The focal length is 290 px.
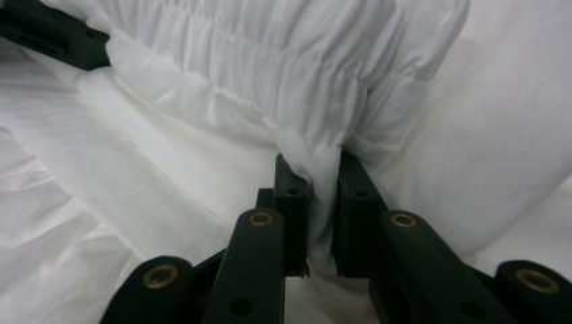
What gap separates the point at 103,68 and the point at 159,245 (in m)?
0.125

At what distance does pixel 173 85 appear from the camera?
13.3 centimetres

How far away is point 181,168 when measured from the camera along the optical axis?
0.144m

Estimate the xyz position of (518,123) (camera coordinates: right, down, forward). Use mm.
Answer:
(82, -13, 102)

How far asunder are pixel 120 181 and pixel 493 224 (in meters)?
0.162

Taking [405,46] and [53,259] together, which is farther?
[53,259]

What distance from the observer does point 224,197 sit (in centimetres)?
12.9

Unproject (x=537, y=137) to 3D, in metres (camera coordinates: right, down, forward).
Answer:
(0.084, -0.008, 0.098)

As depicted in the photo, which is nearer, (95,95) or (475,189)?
(475,189)

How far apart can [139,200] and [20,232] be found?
2.04 inches

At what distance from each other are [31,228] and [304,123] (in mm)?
135

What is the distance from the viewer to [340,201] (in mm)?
80

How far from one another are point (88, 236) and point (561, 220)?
0.189 m

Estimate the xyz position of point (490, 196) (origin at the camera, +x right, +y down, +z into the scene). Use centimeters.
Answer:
(7.2, 1.2, 10.3)

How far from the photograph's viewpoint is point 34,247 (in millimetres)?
124

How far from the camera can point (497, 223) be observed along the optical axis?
101 mm

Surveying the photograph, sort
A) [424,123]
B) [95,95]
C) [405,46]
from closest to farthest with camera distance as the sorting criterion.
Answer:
1. [405,46]
2. [424,123]
3. [95,95]

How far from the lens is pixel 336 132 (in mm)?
90

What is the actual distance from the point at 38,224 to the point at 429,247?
16.2 centimetres

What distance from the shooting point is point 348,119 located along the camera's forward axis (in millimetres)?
89

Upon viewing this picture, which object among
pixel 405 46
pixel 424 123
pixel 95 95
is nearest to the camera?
pixel 405 46

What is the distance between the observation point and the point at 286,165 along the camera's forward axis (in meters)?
0.095

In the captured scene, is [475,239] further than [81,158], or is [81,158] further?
[81,158]
